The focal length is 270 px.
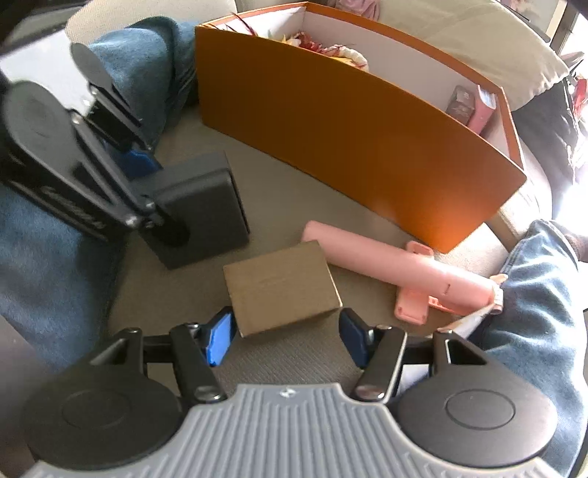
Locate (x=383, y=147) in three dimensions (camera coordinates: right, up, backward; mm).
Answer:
(69, 75, -189)

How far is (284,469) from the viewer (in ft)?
0.114

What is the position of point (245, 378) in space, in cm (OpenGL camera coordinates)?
(-3.2, -9.1, -17.5)

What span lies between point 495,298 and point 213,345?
0.208 metres

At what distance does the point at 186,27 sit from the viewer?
224 mm

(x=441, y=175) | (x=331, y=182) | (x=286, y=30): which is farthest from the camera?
(x=286, y=30)

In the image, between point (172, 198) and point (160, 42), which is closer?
point (172, 198)

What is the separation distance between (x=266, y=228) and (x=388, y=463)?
0.207 meters

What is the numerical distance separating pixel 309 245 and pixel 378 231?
0.114m

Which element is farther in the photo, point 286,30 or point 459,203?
point 286,30

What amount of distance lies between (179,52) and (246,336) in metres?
0.283

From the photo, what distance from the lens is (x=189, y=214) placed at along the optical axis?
171 millimetres

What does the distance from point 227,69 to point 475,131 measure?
262 millimetres

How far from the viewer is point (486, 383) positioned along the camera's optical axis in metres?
0.050

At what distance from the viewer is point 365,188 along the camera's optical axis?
9.06 inches

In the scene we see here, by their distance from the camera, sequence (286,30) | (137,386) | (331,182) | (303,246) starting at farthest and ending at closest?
(286,30)
(331,182)
(303,246)
(137,386)

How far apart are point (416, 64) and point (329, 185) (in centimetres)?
21.9

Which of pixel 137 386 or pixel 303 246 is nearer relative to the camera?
pixel 137 386

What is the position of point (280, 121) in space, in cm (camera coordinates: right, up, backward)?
(-1.0, 11.1, -22.5)

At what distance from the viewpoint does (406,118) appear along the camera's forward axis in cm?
16.0

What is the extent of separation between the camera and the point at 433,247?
23.5 cm

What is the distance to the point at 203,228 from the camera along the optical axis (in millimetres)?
186

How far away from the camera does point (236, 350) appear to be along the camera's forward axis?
186 mm
